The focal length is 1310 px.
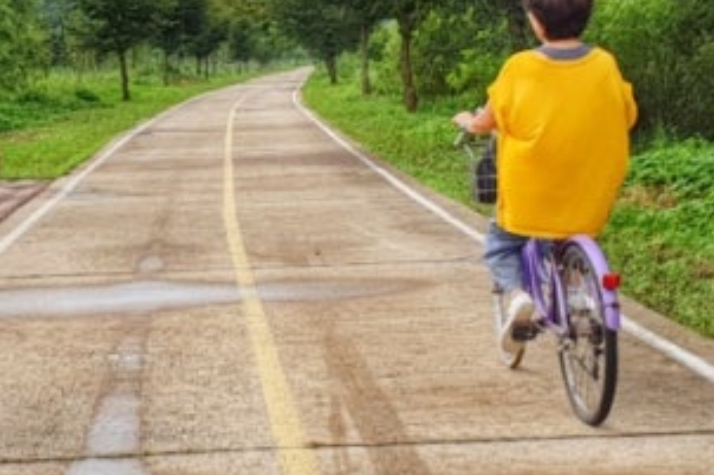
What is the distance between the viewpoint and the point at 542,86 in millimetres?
6230

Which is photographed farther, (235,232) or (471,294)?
(235,232)

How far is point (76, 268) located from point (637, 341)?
5.36 meters

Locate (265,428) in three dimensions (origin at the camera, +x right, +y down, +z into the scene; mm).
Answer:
(-458, 956, 6536)

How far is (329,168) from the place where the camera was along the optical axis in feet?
72.6

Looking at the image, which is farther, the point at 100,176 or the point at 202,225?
the point at 100,176

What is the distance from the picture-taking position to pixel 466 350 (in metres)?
8.26

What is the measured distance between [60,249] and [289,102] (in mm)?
39481

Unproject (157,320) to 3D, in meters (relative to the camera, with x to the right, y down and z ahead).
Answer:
(-1.43, 0.59, 9.26)

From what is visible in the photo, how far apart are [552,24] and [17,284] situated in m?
6.06

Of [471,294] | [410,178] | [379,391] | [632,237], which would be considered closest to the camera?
[379,391]

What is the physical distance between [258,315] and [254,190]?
958cm

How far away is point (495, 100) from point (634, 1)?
18.1 m

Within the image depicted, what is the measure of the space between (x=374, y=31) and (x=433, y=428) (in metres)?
54.9

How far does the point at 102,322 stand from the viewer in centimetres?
921

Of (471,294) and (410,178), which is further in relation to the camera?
(410,178)

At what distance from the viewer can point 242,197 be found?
1787cm

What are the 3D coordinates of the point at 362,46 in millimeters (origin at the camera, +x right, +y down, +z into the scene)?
(194, -7551, 51905)

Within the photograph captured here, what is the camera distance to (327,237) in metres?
13.6

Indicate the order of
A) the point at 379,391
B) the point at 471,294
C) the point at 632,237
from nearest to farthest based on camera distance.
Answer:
the point at 379,391
the point at 471,294
the point at 632,237

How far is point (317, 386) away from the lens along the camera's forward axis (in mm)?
7374

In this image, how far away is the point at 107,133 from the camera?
106 ft

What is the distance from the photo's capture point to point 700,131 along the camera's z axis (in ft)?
70.5
